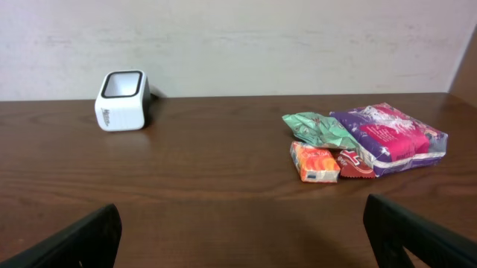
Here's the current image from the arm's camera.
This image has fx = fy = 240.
Which direction, right or left, would a robot push the small orange packet near (314, 163) to get it to the larger purple packet near (387, 138)?
A. left
B. right
B.
In which direction, left or right, would the red packet near (357, 165) need to slide to be horizontally centred in this wrist-camera image?
A. right
B. left
B.
Given a maximum jaw aperture of 5 cm, is the small orange packet near (314, 163) narrow enough to be grasped between the jaws?
A. No
B. Yes
A.
From this view, does the green packet near (320, 129) appear wider than 8 cm?
A. No
B. Yes
A.
the move from the red packet near (357, 165) to the green packet near (320, 129) in camera left/right, up/down, forward/back?
A. 4 cm right, 5 cm up, 3 cm forward
B. 4 cm left, 5 cm up, 3 cm forward
C. 4 cm right, 5 cm down, 3 cm forward
D. 4 cm left, 5 cm down, 3 cm forward
B.
